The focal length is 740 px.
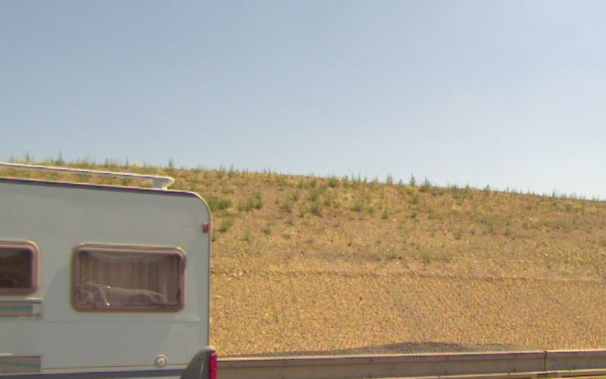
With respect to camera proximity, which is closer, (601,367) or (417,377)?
(417,377)

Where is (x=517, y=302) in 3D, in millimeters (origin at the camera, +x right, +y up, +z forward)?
(13067, -6393, 43260)

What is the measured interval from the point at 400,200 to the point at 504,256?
39.4 feet

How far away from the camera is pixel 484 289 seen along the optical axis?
43.9 m

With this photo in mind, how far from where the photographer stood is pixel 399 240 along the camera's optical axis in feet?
171

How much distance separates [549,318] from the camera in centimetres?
4227

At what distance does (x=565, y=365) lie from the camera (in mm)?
13576

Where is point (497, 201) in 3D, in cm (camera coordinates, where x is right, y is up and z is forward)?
(1711, -88, 6336)

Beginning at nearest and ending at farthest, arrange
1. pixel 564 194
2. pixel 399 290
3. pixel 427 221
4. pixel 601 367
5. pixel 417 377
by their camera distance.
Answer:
pixel 417 377 < pixel 601 367 < pixel 399 290 < pixel 427 221 < pixel 564 194

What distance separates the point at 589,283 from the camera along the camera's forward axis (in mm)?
48241

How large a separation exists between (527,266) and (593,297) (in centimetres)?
481

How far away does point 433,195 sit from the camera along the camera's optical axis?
2412 inches

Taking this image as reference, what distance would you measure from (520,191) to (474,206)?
8879mm

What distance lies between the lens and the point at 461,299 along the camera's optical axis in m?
41.9

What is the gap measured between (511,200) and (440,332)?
29718 millimetres

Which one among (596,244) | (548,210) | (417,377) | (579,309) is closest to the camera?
(417,377)

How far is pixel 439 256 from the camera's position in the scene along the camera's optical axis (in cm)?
4662

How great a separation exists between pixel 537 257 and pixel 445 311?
12870 mm

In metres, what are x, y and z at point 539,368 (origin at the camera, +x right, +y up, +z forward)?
(4.52, -3.20, 13.36)

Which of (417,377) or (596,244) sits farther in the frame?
(596,244)

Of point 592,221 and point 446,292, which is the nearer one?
point 446,292

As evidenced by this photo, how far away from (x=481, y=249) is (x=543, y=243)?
23.0ft

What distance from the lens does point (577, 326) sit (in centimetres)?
4221
